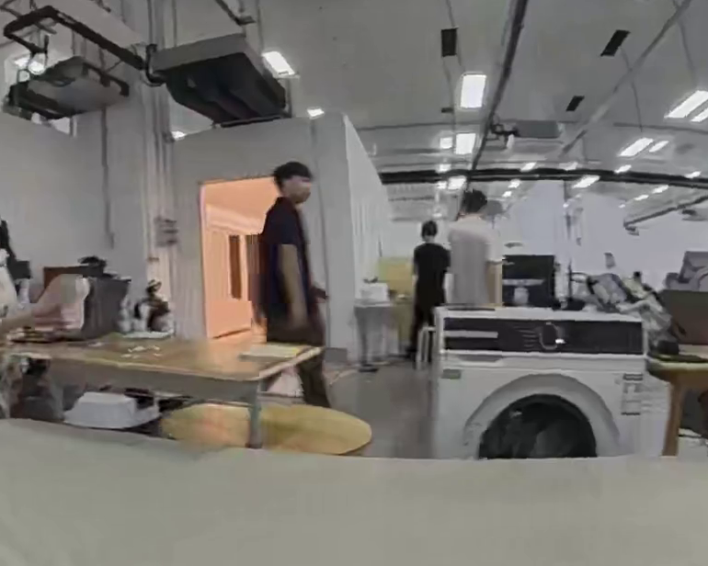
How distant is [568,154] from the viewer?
855.2cm

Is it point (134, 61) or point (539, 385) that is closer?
point (539, 385)

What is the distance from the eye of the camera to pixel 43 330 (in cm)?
142.8

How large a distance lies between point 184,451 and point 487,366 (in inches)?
31.30

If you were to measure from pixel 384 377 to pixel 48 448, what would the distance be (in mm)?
4966

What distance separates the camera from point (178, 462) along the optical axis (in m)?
0.95

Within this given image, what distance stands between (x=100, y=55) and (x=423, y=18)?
192.49 inches

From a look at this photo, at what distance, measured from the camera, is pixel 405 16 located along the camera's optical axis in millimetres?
7675

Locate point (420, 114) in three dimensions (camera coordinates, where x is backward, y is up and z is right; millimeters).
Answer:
(-8525, 2720, 1217)

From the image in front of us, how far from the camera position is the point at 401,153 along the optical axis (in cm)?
855.4

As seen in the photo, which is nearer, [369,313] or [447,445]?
[447,445]

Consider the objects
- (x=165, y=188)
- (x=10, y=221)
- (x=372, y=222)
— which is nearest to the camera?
(x=10, y=221)

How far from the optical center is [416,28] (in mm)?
8077

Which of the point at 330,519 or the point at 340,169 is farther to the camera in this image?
the point at 340,169

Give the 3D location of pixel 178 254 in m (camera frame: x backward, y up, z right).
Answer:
(-6.409, 0.384, -2.196)

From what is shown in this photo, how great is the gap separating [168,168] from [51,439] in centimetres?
596.3

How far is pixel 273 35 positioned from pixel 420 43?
2415 mm

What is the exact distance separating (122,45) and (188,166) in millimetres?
2138

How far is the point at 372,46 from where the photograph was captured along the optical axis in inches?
328.58

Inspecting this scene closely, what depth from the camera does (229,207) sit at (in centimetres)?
664.7

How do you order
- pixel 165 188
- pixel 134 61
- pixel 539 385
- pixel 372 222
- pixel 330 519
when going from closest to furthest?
pixel 330 519 → pixel 539 385 → pixel 134 61 → pixel 165 188 → pixel 372 222

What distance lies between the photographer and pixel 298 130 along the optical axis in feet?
21.10

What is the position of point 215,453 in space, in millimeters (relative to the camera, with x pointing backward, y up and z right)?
(-1040, -361, -282)
